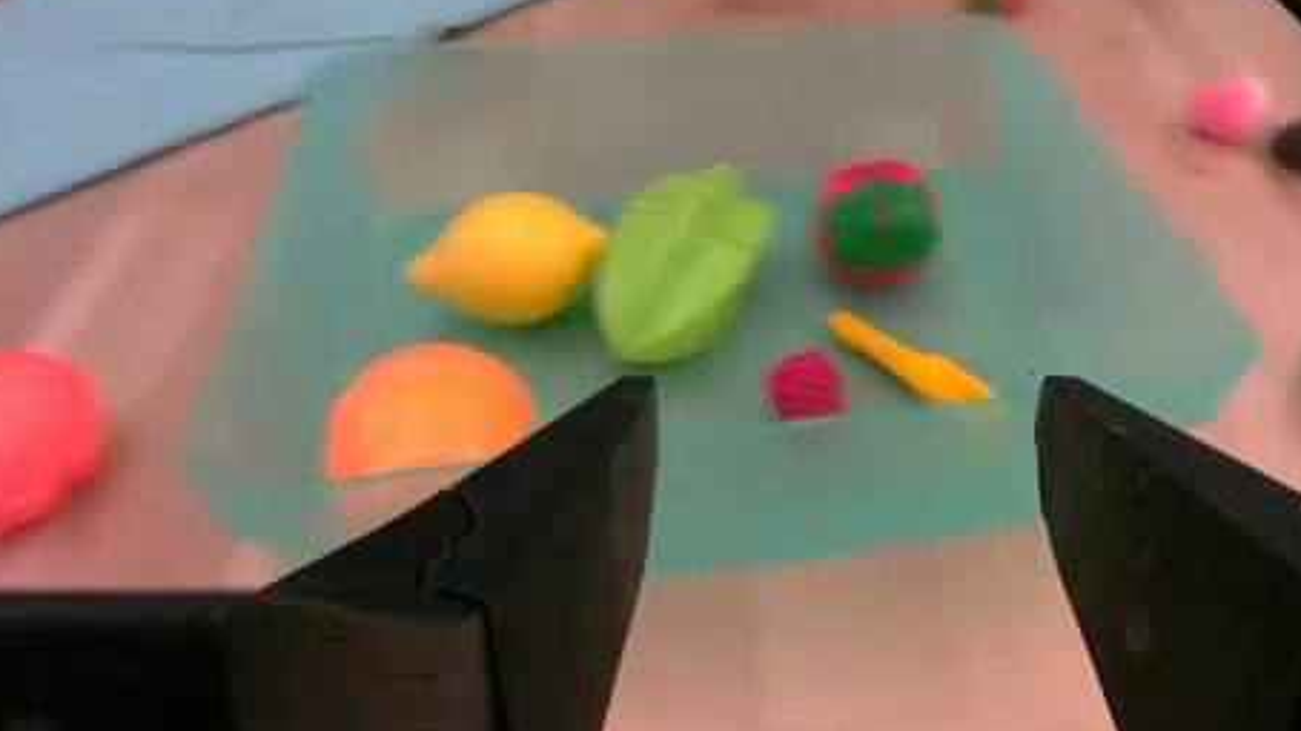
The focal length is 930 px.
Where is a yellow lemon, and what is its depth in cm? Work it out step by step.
Position in the image: (508, 262)
Opposite edges: (448, 225), (579, 290)
Size in the image = √((579 − 448)² + (290 − 225)²) = 146 px
Real size ≈ 4.6 cm
Depth = focal length × real size / size in the image = 930 × 4.6 / 146 = 29.3 cm
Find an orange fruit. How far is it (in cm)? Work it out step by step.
Position in the image: (437, 405)
Opposite edges: (330, 418), (532, 394)
Size in the image = √((532 − 330)² + (418 − 394)²) = 203 px
Real size ≈ 4.8 cm
Depth = focal length × real size / size in the image = 930 × 4.8 / 203 = 22.0 cm
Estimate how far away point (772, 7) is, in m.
0.500
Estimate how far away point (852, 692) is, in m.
0.226
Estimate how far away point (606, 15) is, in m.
0.486
